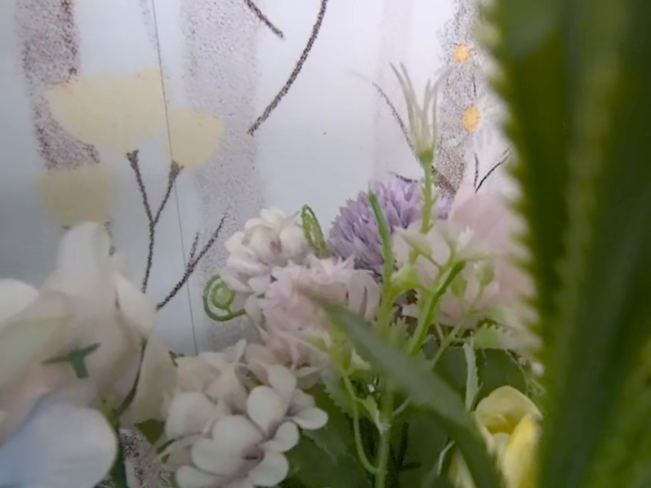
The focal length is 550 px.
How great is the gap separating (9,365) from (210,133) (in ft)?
0.99

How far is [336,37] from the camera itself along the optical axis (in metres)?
0.41

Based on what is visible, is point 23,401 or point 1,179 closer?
point 23,401

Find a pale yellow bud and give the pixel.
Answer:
[512, 436]

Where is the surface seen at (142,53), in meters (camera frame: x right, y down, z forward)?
(-0.097, -0.099, 0.372)

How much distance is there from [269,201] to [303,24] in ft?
0.37

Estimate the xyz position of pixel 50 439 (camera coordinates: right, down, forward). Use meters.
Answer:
(-0.043, 0.031, 0.102)

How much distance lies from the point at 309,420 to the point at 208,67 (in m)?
0.30

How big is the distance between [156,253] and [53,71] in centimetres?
11.1

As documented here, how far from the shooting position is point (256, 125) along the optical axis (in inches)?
16.12

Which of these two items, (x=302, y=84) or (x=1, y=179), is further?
(x=302, y=84)

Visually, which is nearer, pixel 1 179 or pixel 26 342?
pixel 26 342

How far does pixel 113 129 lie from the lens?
0.38 meters

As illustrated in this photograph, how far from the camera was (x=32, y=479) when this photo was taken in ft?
0.33

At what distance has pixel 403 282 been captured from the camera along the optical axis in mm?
139

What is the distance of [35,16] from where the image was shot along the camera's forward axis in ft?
1.14

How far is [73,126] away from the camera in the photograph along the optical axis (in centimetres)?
37.2

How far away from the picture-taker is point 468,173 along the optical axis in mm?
490
